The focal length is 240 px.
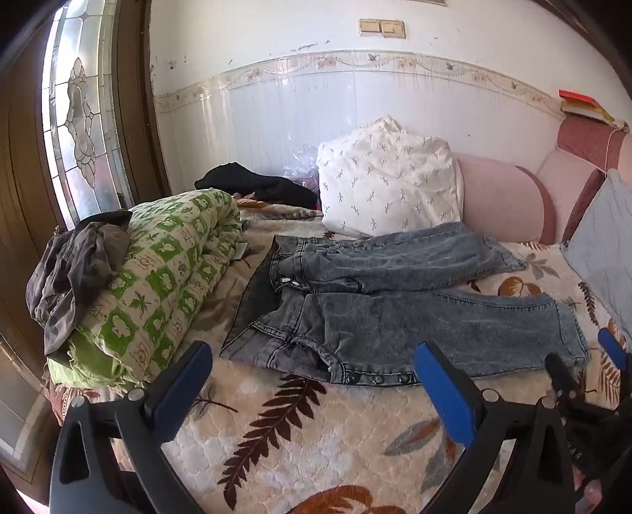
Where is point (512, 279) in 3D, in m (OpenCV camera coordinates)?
(0.451, 0.017, 0.408)

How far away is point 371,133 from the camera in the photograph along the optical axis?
58.7cm

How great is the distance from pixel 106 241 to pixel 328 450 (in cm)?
35.5

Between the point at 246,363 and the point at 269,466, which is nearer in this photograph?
the point at 269,466

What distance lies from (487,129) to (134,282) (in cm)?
110.9

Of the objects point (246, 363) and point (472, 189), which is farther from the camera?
point (472, 189)

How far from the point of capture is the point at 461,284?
0.415 metres

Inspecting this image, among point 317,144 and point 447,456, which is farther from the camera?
point 317,144

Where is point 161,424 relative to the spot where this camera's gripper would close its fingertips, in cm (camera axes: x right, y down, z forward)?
(-4.9, 1.5, -7.4)

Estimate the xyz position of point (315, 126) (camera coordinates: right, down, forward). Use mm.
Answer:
(15, -550, 801)

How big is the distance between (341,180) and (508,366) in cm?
53.3

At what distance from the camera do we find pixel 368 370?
264 millimetres

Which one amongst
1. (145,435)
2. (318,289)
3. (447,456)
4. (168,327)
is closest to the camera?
(145,435)

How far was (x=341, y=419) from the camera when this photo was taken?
0.236 metres

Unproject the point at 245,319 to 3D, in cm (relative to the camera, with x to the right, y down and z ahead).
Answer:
(-10.0, 7.1, 35.5)

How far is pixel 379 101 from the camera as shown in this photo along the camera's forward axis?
69.1cm

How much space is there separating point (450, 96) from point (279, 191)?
2.378 feet

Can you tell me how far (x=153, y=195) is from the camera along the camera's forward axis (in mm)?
926

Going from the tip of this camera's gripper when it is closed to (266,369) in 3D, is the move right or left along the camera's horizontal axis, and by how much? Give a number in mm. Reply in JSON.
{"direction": "left", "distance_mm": 58}

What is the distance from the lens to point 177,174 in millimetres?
1011

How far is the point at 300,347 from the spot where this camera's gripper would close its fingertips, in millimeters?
182

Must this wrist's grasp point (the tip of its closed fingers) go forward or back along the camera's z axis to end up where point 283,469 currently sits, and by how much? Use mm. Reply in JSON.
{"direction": "forward", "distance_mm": 58}

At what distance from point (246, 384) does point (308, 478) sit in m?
0.139

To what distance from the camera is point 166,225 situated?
320 millimetres

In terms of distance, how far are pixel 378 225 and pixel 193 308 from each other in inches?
16.83

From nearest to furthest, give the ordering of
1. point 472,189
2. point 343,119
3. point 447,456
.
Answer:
1. point 447,456
2. point 472,189
3. point 343,119

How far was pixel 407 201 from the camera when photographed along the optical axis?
20.33 inches
